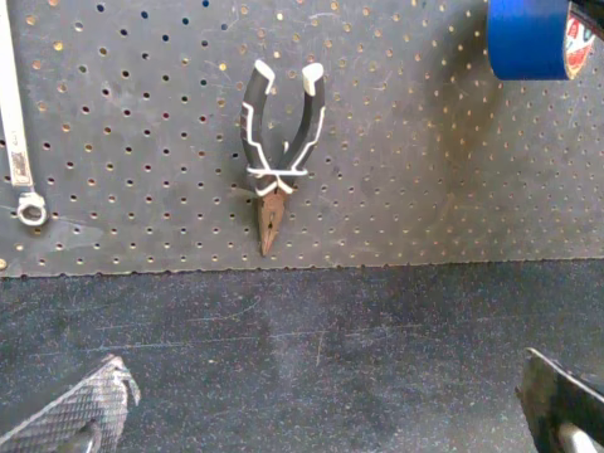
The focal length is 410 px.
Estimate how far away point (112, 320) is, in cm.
29.0
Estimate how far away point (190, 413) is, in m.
0.240
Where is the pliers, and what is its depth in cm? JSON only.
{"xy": [273, 178], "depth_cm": 31.0}
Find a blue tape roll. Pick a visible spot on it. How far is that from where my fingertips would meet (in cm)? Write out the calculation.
Where the fingertips would meet: at (314, 378), depth: about 9.6 cm
Blue tape roll: at (527, 23), depth: about 27.3 cm
Ahead = object depth - fingertip depth = 27.3 - 9.6 = 17.7 cm
Right of the fingertips: about 14.4 cm
Down from the fingertips: about -17.4 cm
Total distance = sqrt(ahead^2 + right^2 + down^2) = sqrt(17.7^2 + 14.4^2 + (-17.4)^2) = 28.7 cm
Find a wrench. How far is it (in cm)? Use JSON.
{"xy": [33, 214], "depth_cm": 29.4}
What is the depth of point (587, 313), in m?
0.400
